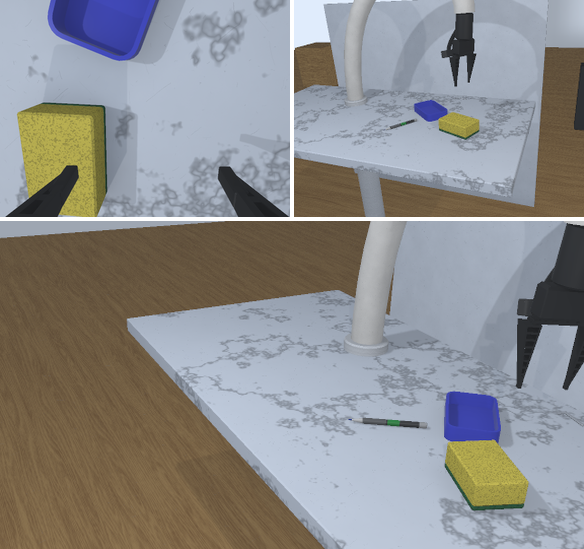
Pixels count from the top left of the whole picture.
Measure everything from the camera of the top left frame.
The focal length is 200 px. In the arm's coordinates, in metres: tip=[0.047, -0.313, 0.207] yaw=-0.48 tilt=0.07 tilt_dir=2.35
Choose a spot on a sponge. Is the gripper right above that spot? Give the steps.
Sponge: pixel (63, 146)
Going straight down, the gripper lands at: (155, 107)
Offset right in the picture ≈ -0.082 m
Offset up in the picture ≈ -0.028 m
Picture right, in the arm's axes = (cos(yaw), sin(yaw)) = (cos(-0.48), sin(-0.48)) = (0.887, -0.462)
Picture up, in the arm's axes = (-sin(yaw), cos(yaw)) = (0.462, 0.887)
Move = offset right · picture right + offset up · picture up = -0.082 · (0.887, -0.462) + (-0.028) · (0.462, 0.887) = (-0.086, 0.013) m
Target = tip + move = (0.047, -0.313) + (-0.086, 0.013) = (-0.039, -0.300) m
Distance to move = √((-0.086)² + 0.013²) = 0.087 m
Lined up (within 0.02 m)? 0.087 ≥ 0.02, so no
